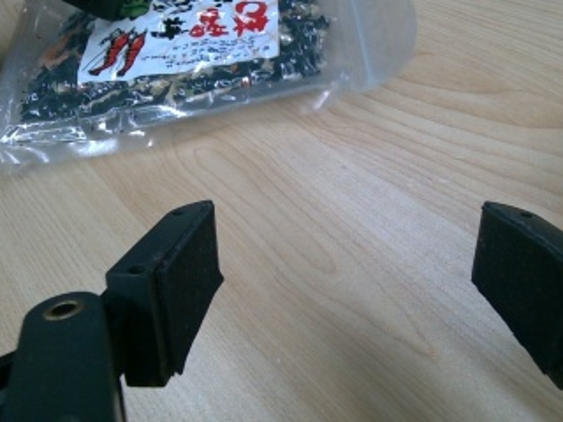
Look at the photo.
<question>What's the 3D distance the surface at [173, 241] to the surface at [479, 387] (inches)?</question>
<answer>4.4</answer>
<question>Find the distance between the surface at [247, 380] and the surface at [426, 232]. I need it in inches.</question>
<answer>3.6</answer>
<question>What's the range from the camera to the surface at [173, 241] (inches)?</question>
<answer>3.2</answer>
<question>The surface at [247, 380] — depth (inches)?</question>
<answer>5.6</answer>
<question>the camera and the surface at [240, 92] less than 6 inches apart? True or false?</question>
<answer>False</answer>
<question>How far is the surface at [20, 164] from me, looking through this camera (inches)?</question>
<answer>9.2</answer>
